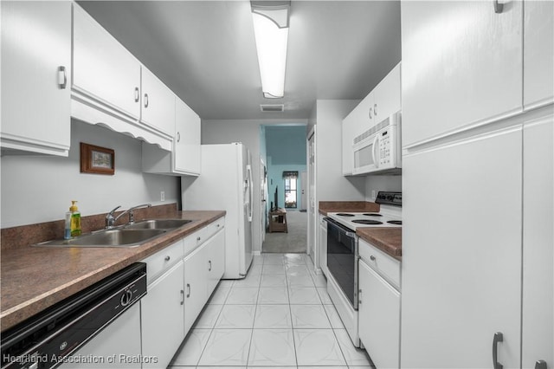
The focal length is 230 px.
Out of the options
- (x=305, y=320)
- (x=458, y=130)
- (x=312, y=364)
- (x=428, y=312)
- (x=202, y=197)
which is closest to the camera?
(x=458, y=130)

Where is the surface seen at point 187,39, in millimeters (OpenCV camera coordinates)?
(-739, -1195, 1881)

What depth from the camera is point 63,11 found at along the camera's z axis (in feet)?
3.40

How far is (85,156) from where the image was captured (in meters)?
1.60

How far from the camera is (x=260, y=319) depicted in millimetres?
2041

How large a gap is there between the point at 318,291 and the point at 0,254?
2506 millimetres

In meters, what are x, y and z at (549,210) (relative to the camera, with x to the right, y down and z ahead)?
(0.60, 0.06, 0.50)

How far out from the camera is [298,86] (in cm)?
282

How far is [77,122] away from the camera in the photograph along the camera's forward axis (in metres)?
1.55

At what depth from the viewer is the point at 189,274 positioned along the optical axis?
176cm

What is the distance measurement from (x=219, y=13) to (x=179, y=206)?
7.87 ft

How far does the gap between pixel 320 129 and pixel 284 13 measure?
184 centimetres

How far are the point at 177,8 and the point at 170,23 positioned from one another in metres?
0.19

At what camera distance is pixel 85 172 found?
63.0 inches

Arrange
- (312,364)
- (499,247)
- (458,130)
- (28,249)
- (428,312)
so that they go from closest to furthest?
(499,247) → (458,130) → (428,312) → (28,249) → (312,364)

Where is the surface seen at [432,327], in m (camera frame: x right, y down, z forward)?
(0.61, 0.56, 0.89)

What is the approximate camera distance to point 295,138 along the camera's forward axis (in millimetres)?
8250

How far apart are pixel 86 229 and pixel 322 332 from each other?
1.94 metres

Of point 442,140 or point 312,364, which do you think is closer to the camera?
point 442,140

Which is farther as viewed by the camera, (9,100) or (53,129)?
(53,129)

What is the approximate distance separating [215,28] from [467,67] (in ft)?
5.60

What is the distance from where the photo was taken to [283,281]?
2.89m
